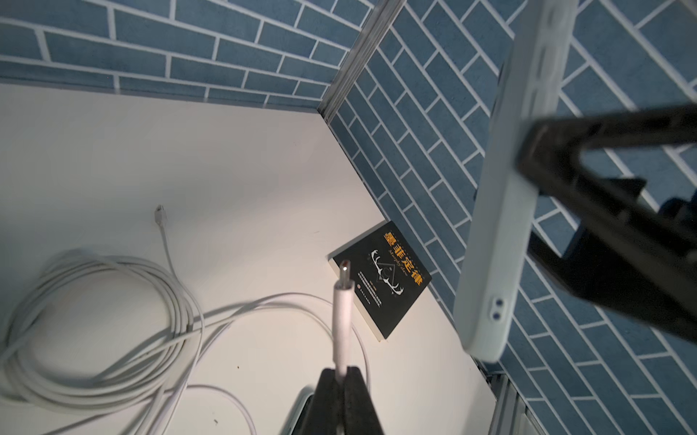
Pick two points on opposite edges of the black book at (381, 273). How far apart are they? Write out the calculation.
Actual span: about 14.9 cm
Opposite edges: (359, 237), (406, 311)
Span in pixels = sqrt((406 - 359)^2 + (311 - 237)^2) = 88 px
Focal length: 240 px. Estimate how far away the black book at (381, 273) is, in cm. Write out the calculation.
Depth = focal length * actual span / span in pixels = 240 * 14.9 / 88 = 40.6 cm
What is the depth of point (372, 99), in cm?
55.5
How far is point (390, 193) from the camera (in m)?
0.598
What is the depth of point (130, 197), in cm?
27.8
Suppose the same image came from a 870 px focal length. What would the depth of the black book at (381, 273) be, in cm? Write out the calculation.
Depth = focal length * actual span / span in pixels = 870 * 14.9 / 88 = 147.3 cm
